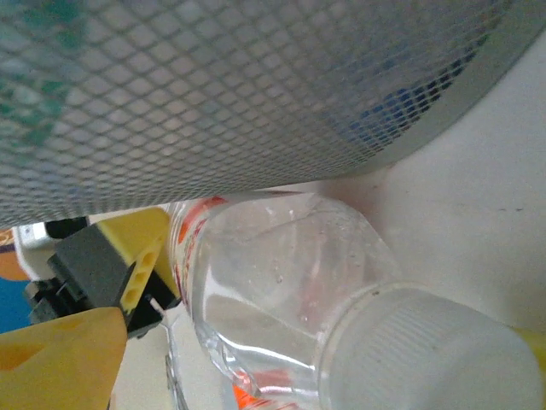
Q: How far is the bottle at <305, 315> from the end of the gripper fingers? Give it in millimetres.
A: 15 millimetres
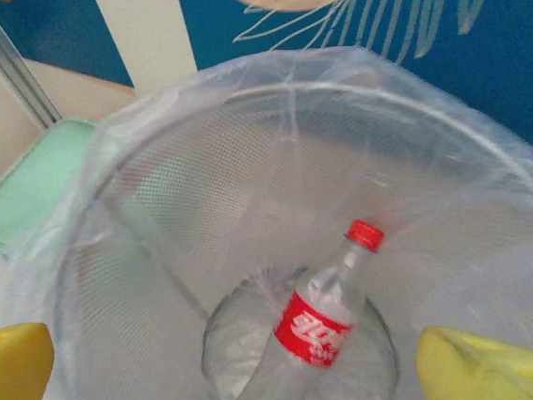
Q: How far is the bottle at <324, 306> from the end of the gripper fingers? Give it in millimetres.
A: 236 millimetres
